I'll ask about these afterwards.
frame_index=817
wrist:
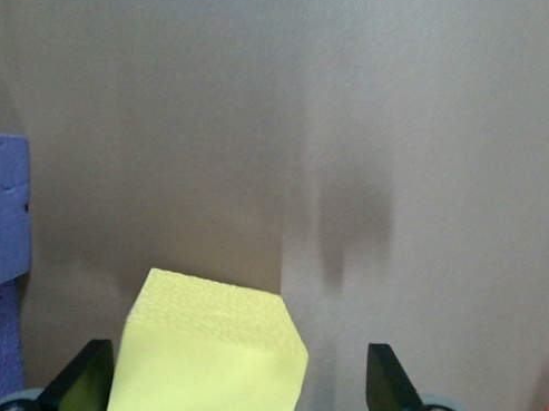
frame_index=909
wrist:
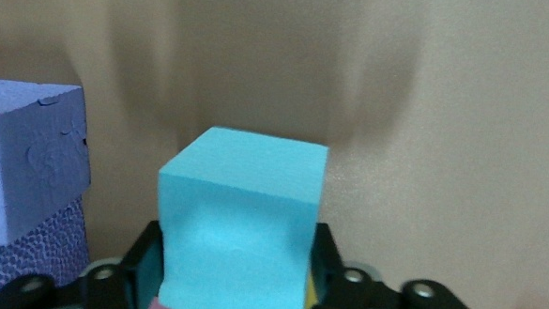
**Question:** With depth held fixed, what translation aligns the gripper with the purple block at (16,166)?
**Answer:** 9.5 cm to the left and 4.0 cm up.

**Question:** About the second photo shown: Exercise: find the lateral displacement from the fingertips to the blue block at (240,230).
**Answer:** Something like 0.3 cm to the right.

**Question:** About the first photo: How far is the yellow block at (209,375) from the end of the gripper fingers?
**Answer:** I'd put it at 3.8 cm.

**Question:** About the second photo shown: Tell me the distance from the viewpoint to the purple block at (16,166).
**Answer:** Estimated at 15.5 cm.

